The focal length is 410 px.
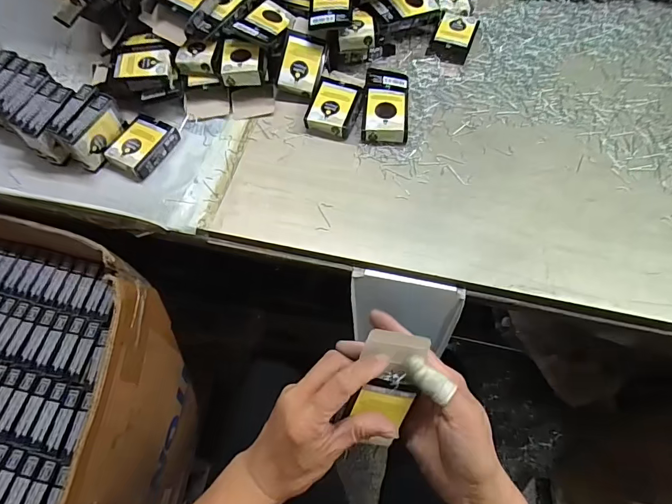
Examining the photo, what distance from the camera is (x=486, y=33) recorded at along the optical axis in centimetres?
58.1

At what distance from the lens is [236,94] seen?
526 millimetres

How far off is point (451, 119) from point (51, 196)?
0.486m

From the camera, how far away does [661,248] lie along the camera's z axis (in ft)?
1.389

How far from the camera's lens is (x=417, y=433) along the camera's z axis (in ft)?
1.125

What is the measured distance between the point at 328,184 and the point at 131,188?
0.754 ft

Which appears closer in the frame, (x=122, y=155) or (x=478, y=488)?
(x=478, y=488)

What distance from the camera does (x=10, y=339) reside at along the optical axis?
0.488m

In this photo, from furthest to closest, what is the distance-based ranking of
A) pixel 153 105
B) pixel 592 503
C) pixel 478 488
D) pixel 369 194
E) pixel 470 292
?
pixel 592 503, pixel 153 105, pixel 369 194, pixel 470 292, pixel 478 488

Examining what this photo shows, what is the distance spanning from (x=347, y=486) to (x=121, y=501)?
2.094 ft

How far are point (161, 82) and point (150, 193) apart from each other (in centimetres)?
14.6

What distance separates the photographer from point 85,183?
48.4cm

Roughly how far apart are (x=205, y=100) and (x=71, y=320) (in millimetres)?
320

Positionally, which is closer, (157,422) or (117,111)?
(117,111)

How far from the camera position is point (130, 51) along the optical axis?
522 mm

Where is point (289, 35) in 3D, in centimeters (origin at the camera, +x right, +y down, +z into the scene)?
(-5.9, -27.7, 52.6)

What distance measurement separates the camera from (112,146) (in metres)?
0.483

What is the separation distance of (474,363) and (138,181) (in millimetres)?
848

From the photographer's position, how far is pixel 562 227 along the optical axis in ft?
1.432

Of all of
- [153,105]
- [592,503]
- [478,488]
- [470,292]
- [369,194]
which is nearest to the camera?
[478,488]

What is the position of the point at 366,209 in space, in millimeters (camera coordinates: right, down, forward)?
(34, -48, 462)

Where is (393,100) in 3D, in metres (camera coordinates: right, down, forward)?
(0.070, -0.184, 0.498)
